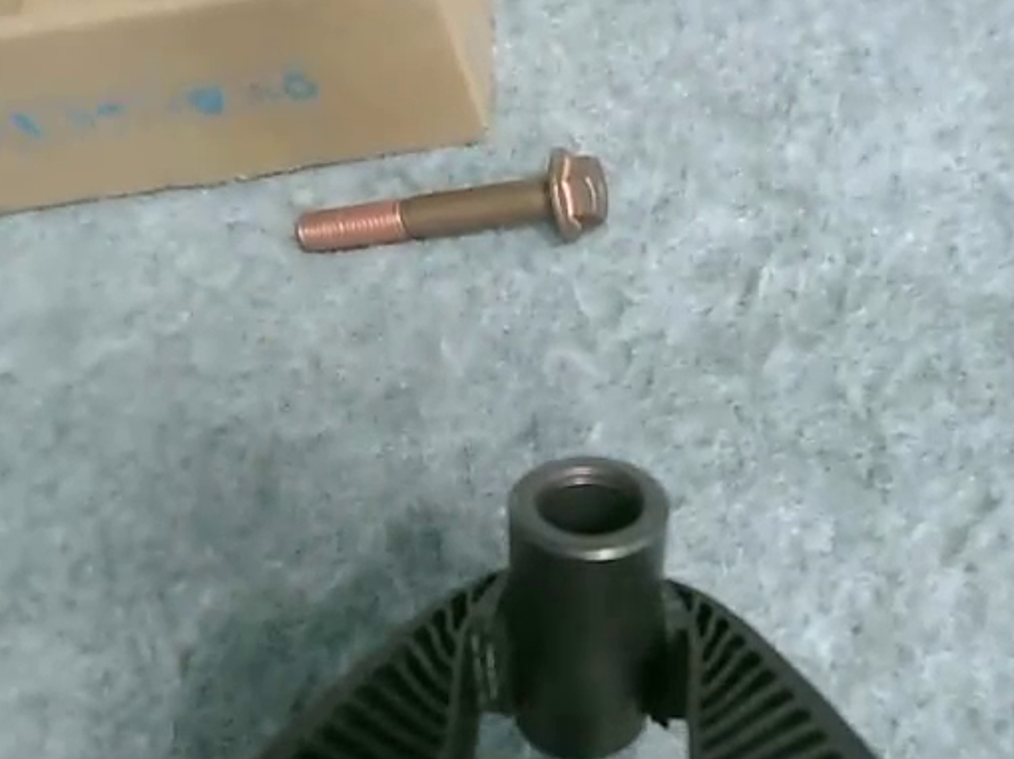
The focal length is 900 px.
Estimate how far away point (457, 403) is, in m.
0.194
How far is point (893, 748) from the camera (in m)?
0.153
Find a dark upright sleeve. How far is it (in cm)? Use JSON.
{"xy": [586, 598], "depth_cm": 10.7}
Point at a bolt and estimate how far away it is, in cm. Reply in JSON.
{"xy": [455, 210], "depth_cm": 21.0}
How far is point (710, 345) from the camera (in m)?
0.192
